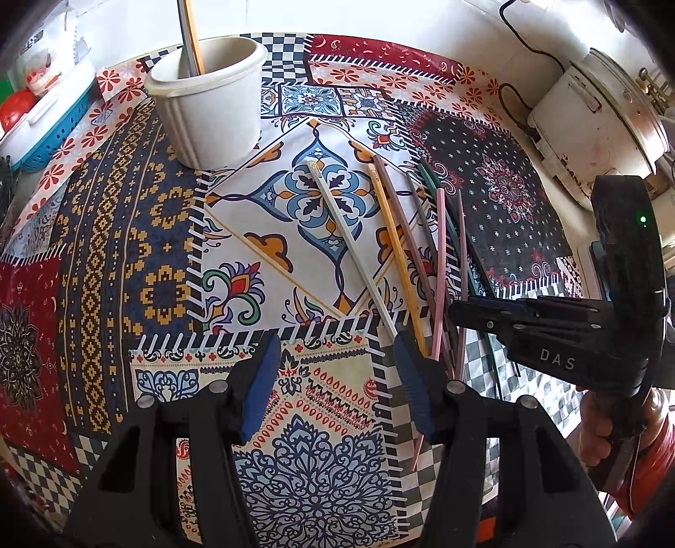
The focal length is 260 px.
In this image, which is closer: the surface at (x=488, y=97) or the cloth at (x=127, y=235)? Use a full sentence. From the camera's viewpoint, the closer of the surface at (x=488, y=97) and the cloth at (x=127, y=235) is the cloth at (x=127, y=235).
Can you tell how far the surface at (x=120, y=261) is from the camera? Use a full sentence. The camera is separated from the surface at (x=120, y=261) by 15.0 centimeters.
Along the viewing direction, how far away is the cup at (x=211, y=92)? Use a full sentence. The cup at (x=211, y=92) appears at a camera distance of 11.9 centimeters.
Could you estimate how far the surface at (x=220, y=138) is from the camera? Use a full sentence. The z-distance from the camera to the surface at (x=220, y=138) is 16.3 centimeters.
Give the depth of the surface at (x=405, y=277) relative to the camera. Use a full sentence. The distance from the camera to the surface at (x=405, y=277) is 19.1 centimeters.
